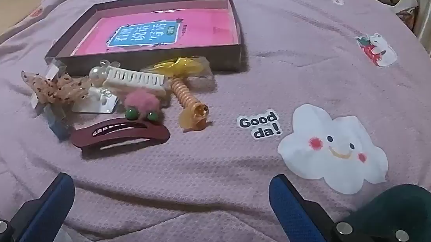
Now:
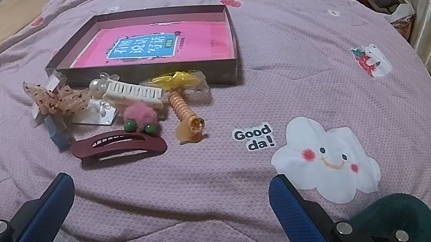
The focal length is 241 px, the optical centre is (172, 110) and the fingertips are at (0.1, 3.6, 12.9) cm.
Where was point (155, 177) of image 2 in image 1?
[157, 166]
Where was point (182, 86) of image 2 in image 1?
[184, 72]
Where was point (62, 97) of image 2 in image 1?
[61, 86]
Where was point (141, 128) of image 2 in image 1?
[143, 116]
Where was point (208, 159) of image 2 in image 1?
[212, 147]
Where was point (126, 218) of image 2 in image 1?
[127, 210]
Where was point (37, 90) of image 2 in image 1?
[35, 78]
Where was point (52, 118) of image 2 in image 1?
[51, 107]
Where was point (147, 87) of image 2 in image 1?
[148, 73]
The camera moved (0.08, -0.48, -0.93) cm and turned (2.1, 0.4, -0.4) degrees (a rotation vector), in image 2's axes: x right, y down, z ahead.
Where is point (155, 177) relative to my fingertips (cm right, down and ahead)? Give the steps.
Match in image 1: (157, 166)
Lens distortion: small
With the camera's turn undone = (157, 166) rotated by (-2.1, -0.4, 0.4) degrees = (155, 175)
Shift in y = 175 - 177 = -2 px, too small to triangulate
Depth ≈ 24.7 cm
Right of the camera ≈ -1.7 cm
Down from the camera ≈ 7.1 cm
Offset = (right, down, depth) - fingertips = (-1.7, 7.1, 24.7) - (0.1, 3.6, 12.9) = (-1.8, 3.5, 11.8) cm
Between the fingers? no
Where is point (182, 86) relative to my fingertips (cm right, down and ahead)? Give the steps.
Match in image 1: (184, 72)
Lens distortion: small
With the camera's turn undone = (184, 72) rotated by (-2.1, -0.4, 0.4) degrees = (182, 81)
Shift in y = 81 - 86 = -5 px, too small to triangulate
Depth ≈ 31.4 cm
Right of the camera = (x - centre x) × depth / focal length = (182 - 172) × 31.4 / 241 = 1.3 cm
Down from the camera = (y - centre y) × depth / focal length = (86 - 110) × 31.4 / 241 = -3.1 cm
Offset = (right, down, depth) - fingertips = (1.3, -3.1, 31.4) - (0.1, 3.6, 12.9) = (1.2, -6.7, 18.5) cm
Between the fingers? no
